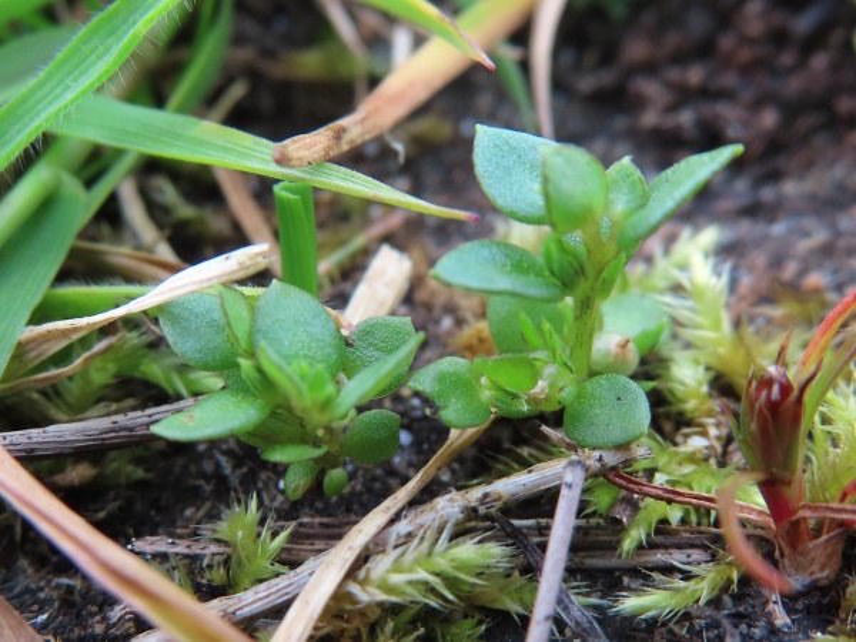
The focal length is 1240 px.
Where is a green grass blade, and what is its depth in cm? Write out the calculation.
Position in the image: (221, 150)
Edge pixels: (67, 116), (470, 216)
Apparent size = √((470 - 67)² + (216 - 116)²) = 415 px
Real size ≈ 1.7 cm
Distance from the camera = focal length × real size / apparent size = 1240 × 1.7 / 415 = 5.1 cm
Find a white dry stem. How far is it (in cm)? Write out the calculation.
Position in the image: (157, 296)
Edge pixels: (14, 355), (266, 250)
Apparent size = √((266 - 14)² + (355 - 250)²) = 273 px
Real size ≈ 1.1 cm
Distance from the camera = focal length × real size / apparent size = 1240 × 1.1 / 273 = 5.0 cm
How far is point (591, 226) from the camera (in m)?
0.042
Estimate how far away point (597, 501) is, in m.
0.047
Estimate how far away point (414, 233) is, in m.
0.065
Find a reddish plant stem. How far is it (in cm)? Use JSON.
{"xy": [686, 498], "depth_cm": 4.5}
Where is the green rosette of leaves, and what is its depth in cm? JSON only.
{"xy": [561, 288], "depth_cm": 4.3}
